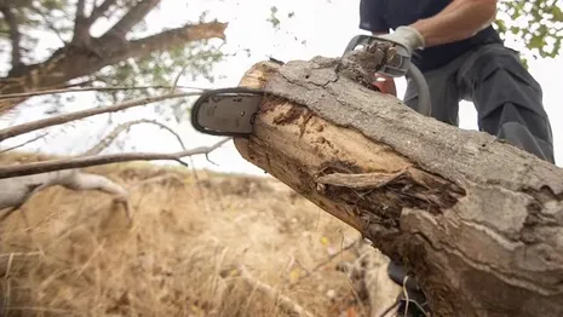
Input: Using depth, how far is the dark trousers at 492,97 from the chainsaw handle at 395,73?
Output: 1.4 feet
Input: need distance the white work glove at 406,38 to the chainsaw body at 250,101
Output: 1.9 feet
